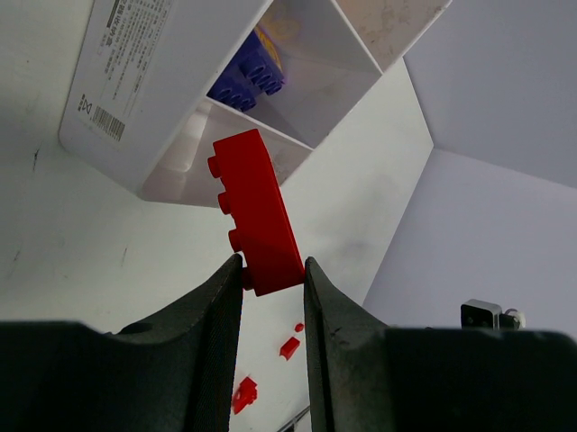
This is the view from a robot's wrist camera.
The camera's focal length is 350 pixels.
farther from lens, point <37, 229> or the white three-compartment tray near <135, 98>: Point <37, 229>
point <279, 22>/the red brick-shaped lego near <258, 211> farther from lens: Point <279, 22>
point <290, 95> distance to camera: 21.5 cm
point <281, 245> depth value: 13.6 cm
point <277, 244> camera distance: 13.6 cm
